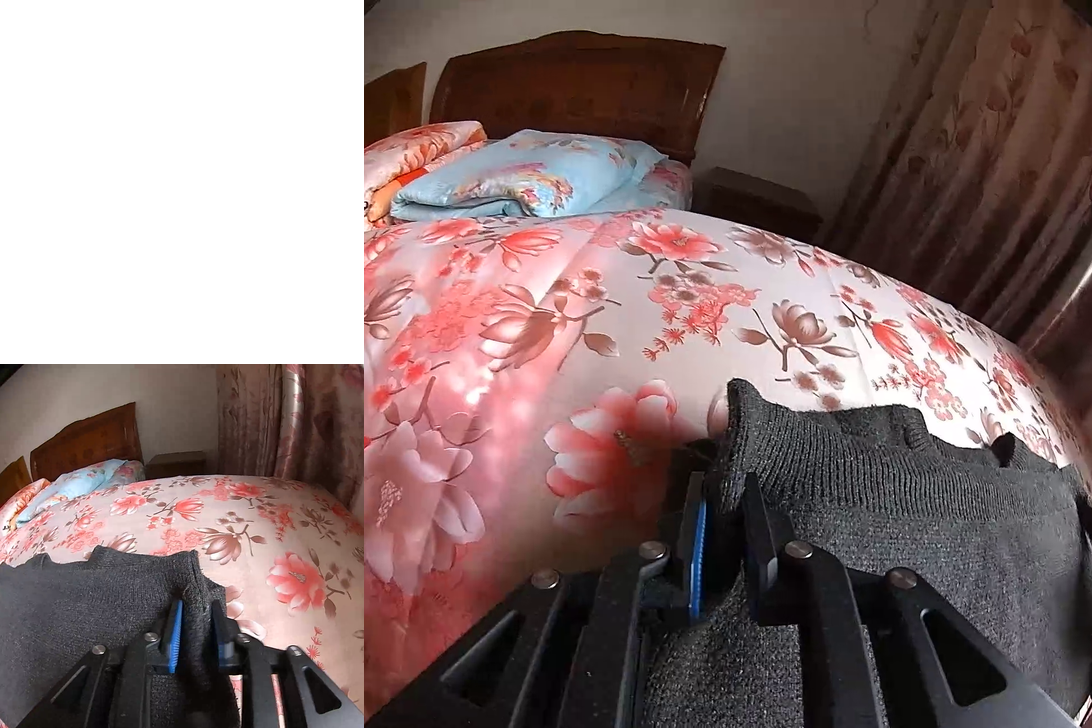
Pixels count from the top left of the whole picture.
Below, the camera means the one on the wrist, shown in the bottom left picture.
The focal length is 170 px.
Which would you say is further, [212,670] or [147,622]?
[147,622]

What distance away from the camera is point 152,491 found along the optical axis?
339 millimetres

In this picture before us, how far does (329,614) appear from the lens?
0.12m

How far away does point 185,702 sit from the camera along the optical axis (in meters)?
0.07

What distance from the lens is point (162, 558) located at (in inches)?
6.37

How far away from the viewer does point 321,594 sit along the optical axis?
0.13 meters

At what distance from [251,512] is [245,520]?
0.086ft

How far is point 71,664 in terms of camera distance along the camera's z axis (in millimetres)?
91

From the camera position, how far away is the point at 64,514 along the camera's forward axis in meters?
0.34

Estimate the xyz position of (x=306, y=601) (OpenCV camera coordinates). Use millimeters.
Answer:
(124, 54, 132)

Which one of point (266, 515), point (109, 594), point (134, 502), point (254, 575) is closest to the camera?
point (109, 594)

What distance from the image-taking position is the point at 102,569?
17.0 cm

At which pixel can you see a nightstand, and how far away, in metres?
[175,462], 1.283 metres

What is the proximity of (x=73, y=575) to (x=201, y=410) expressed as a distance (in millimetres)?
1624

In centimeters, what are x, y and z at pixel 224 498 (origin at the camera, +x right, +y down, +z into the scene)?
(7.3, -8.3, 28.7)

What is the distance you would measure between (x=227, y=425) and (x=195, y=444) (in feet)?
1.66

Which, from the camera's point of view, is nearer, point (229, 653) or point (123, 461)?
point (229, 653)

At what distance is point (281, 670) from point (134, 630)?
0.10 m
